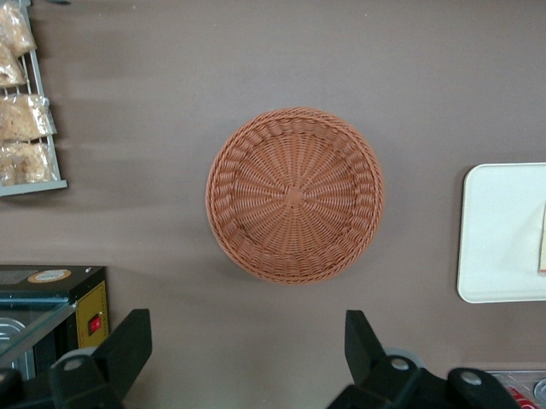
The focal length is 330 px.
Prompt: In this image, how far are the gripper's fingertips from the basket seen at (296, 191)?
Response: 430 millimeters

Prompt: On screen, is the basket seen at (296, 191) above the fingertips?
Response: yes

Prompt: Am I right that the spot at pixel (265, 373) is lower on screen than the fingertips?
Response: yes

